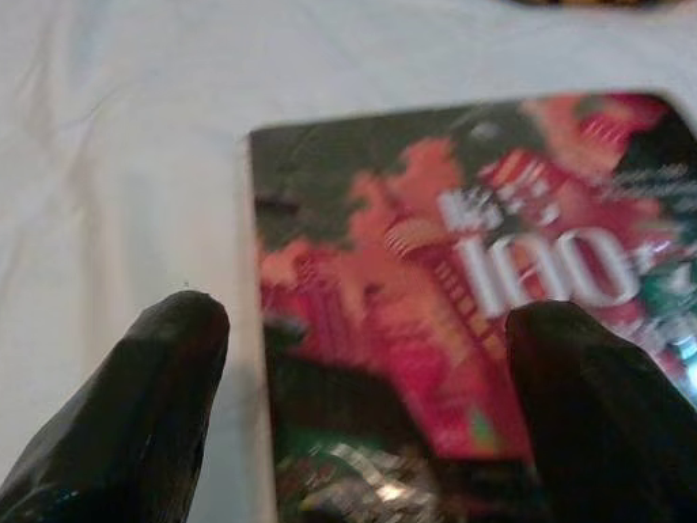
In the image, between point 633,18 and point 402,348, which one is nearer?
point 402,348

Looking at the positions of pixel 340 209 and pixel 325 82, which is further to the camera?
pixel 325 82

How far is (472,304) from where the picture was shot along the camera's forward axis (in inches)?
5.30

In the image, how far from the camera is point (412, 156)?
0.565ft

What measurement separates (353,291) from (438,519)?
0.056 metres

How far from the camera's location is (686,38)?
0.248 m

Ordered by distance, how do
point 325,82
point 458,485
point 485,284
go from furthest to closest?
point 325,82 → point 485,284 → point 458,485

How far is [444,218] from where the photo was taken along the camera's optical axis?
0.154m

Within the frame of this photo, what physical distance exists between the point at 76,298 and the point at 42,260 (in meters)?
0.020

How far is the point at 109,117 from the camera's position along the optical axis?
210 millimetres

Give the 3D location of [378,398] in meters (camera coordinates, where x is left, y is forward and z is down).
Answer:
(-0.006, 0.119, 0.030)

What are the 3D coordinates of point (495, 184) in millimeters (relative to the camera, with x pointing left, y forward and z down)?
(-42, 162, -22)

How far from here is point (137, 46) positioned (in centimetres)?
24.1

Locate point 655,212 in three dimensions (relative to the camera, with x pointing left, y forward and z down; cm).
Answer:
(-8.4, 15.4, -1.3)

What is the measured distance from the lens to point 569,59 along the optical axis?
24.0cm

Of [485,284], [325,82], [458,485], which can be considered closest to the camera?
[458,485]

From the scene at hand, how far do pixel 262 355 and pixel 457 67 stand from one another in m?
0.160

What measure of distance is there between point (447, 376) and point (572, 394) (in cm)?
4.7

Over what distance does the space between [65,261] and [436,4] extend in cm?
20.3

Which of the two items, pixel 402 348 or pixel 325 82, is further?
pixel 325 82

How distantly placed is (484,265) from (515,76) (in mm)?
122

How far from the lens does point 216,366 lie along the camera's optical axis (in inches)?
3.81

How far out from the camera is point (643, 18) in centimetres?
25.8
